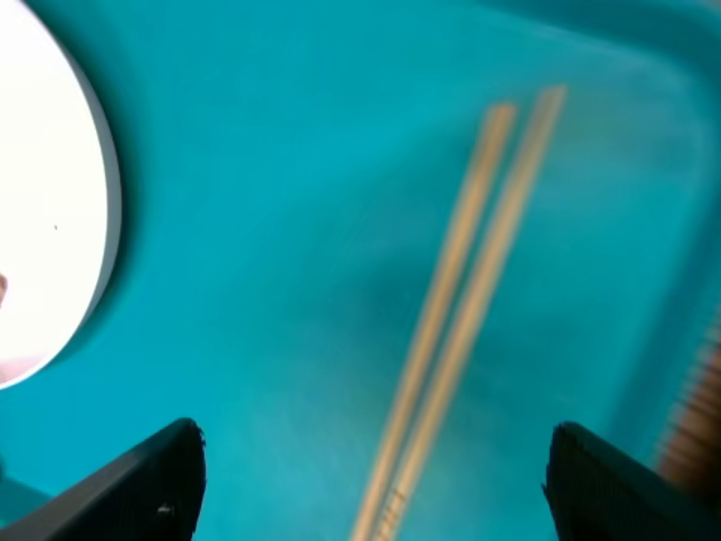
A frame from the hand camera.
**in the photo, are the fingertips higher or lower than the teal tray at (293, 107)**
lower

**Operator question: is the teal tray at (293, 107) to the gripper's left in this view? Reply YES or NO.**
YES

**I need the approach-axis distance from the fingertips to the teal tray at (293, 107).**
12.5 centimeters

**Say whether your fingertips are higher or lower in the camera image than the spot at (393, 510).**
higher

